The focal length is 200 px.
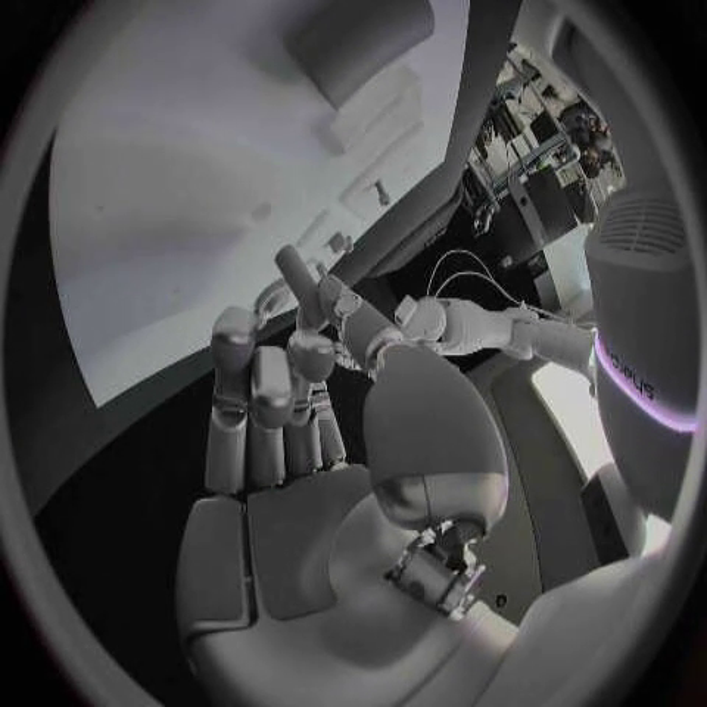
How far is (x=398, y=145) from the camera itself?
158 mm

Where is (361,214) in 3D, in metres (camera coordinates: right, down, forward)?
(0.020, -0.159, 0.259)

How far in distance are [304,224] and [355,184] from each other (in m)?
0.07

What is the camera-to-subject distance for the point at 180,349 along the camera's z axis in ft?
0.60

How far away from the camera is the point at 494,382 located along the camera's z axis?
98.90 inches

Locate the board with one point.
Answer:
(177, 206)

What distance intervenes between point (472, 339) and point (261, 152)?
0.49 meters

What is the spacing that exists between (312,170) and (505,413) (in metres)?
2.94

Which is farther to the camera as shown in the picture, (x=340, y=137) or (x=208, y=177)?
(x=340, y=137)

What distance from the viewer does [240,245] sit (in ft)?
0.46

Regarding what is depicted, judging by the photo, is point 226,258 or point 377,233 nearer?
point 226,258

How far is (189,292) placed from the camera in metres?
0.13

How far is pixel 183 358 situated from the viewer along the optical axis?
21.4 cm

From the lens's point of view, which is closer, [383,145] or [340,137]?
[340,137]

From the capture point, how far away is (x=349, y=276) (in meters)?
0.58

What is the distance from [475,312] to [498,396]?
2.68m

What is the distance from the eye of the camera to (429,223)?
32.74 inches

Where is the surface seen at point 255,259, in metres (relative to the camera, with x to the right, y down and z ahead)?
(-0.092, -0.074, 0.178)
